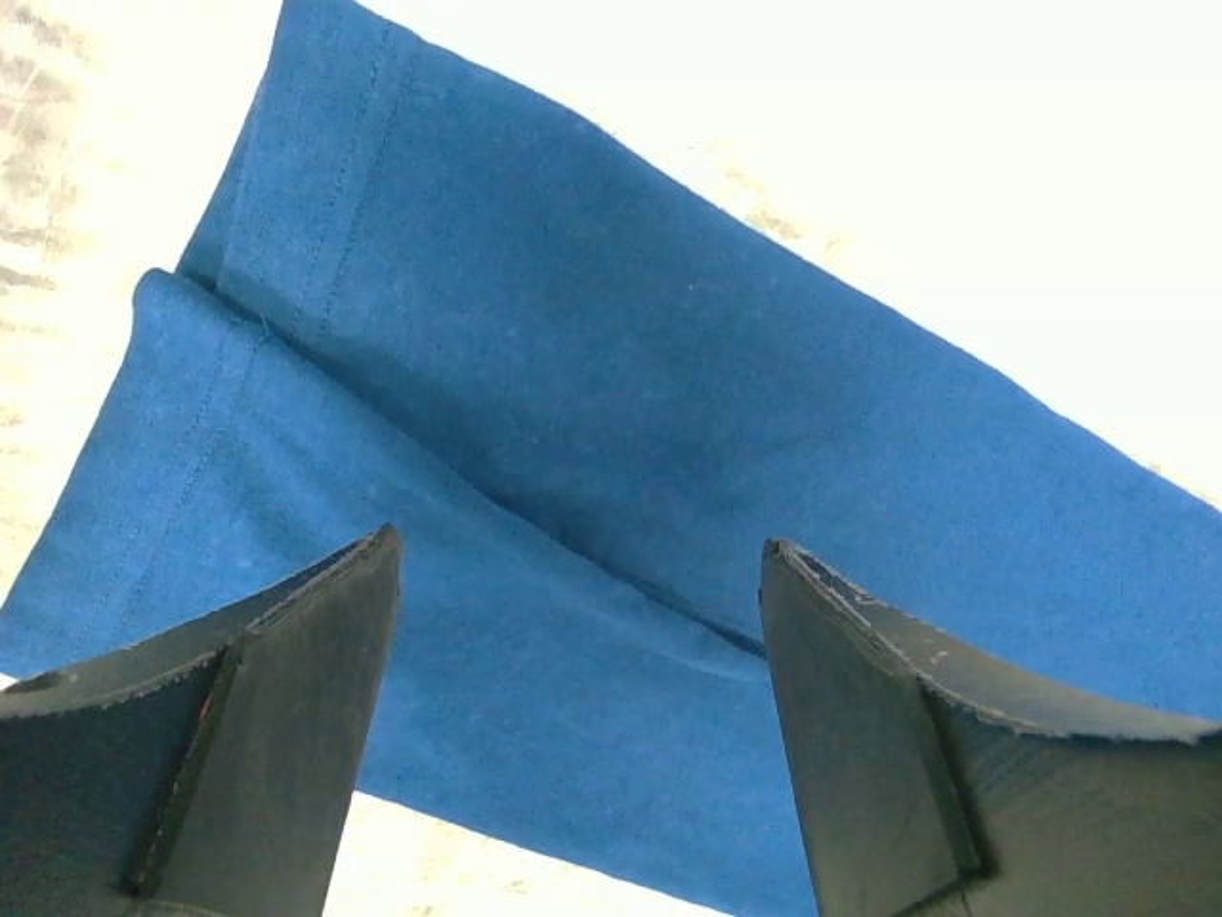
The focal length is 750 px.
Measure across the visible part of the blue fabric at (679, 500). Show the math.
Physical size ≈ 20.3 cm
Edges: (512, 839), (798, 261)
Apparent size = sqrt((798 - 512)^2 + (839 - 261)^2) = 645 px
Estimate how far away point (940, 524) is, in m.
0.237
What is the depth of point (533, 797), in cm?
24.3
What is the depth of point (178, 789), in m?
0.075
